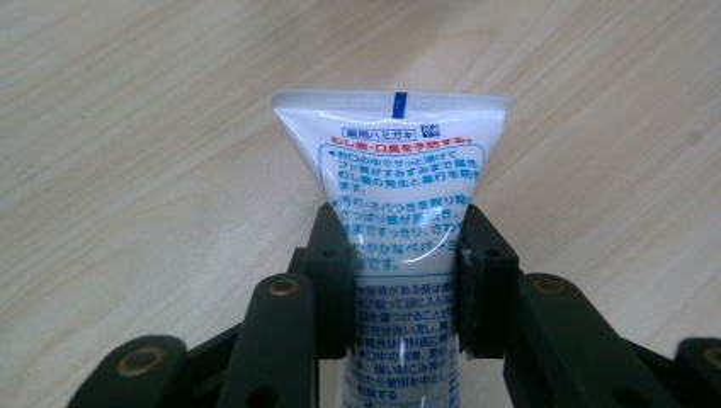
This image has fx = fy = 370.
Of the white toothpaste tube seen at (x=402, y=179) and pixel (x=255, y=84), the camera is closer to the white toothpaste tube seen at (x=402, y=179).
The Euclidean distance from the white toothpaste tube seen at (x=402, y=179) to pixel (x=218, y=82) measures 0.099 m.
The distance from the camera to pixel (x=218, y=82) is 0.146 m.
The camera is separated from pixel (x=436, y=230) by 0.085 m.
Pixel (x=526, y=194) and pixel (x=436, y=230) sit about 0.081 m from each other.
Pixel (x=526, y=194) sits 0.149 m from the camera.
